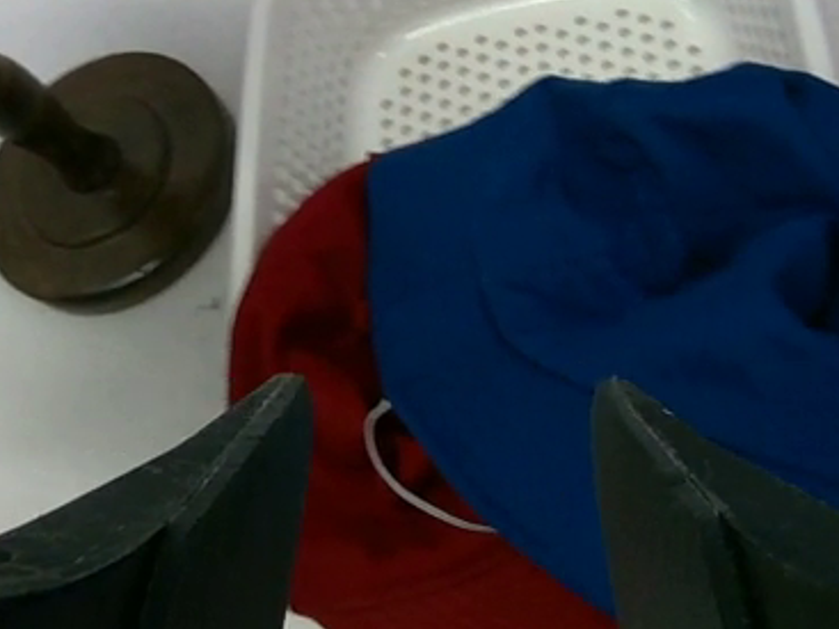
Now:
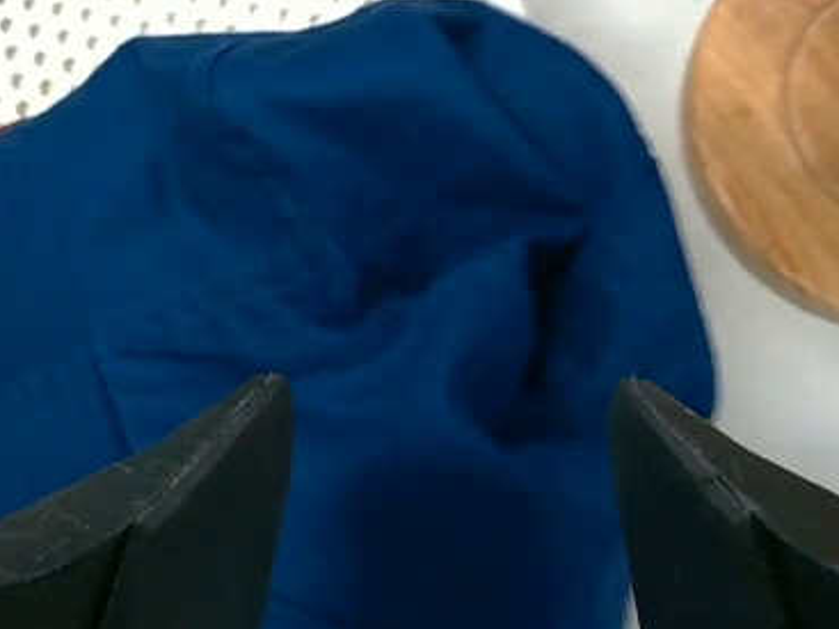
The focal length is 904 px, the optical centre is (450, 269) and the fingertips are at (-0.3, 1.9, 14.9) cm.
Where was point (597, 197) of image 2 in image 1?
out of view
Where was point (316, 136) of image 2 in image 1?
[678, 142]
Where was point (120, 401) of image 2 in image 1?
[497, 314]
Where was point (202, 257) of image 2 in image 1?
[564, 232]
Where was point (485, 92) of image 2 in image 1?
[808, 128]
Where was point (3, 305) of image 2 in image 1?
[416, 247]
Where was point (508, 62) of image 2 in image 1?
[827, 111]
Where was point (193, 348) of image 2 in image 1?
[549, 290]
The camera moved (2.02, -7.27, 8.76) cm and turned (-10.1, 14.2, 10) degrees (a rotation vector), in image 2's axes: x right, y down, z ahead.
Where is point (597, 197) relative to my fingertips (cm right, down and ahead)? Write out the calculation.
Same point in image 1: out of view, so can't triangulate
Depth: about 21.3 cm
Right of the camera = (x - centre x) * depth / focal length = (597 - 450) * 21.3 / 904 = 3.5 cm
Down from the camera = (y - centre y) * depth / focal length = (197 - 269) * 21.3 / 904 = -1.7 cm
Offset = (right, down, depth) - fingertips = (3.5, -1.7, 21.3) - (-0.3, 1.9, 14.9) = (3.8, -3.6, 6.4) cm
Is that point where the fingertips would close? no
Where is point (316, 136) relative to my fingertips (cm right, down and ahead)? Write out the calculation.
Same point in image 1: (678, 142)
Lens distortion: small
Corrected for the turn = (678, 142) rotated by (10.1, -14.2, -10) degrees = (415, -40)
Parallax in y = -40 - 136 = -176 px
Pixels from centre = -40 - 269 = -309 px
Depth = (focal length * move down - pixels from centre * move ahead) / parallax = (904 * (-7.27) - (-309) * 8.76) / (-176) = (-6572.08 - (-2706.84)) / (-176) = -3865.24 / (-176) = 22.0 cm
Right of the camera = (x - centre x) * depth / focal length = (316 - 450) * 22.0 / 904 = -3.3 cm
Down from the camera = (y - centre y) * depth / focal length = (136 - 269) * 22.0 / 904 = -3.2 cm
Offset = (right, down, depth) - fingertips = (-3.3, -3.2, 22.0) - (-0.3, 1.9, 14.9) = (-3.0, -5.1, 7.1) cm
Is that point where the fingertips would close? no
